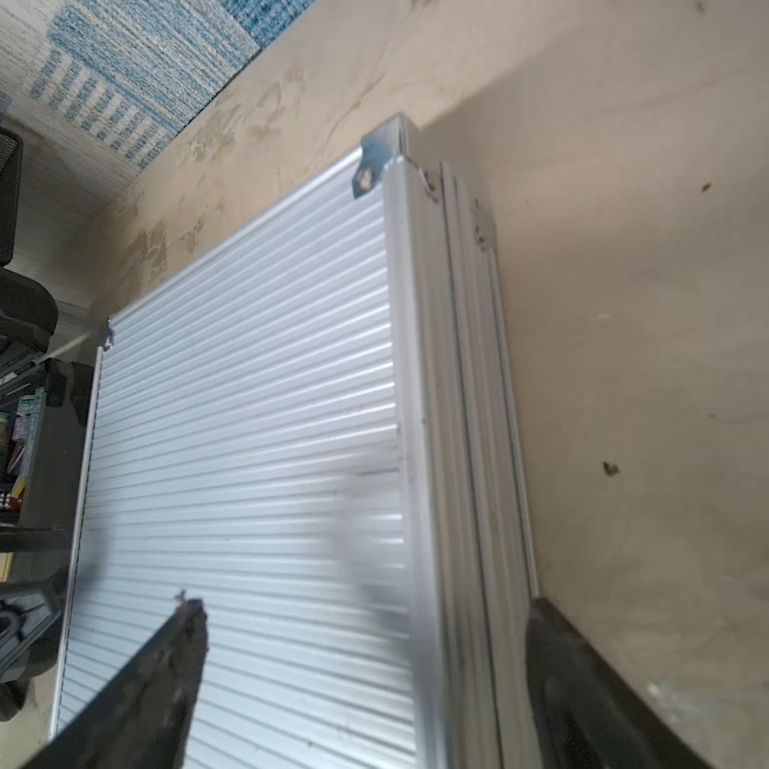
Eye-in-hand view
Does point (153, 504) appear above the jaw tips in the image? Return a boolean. True.
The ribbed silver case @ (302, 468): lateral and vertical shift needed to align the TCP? About 2.0 cm to the left and 0.7 cm up.
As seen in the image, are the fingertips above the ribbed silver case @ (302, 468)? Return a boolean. False.
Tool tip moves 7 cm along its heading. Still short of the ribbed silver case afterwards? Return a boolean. False
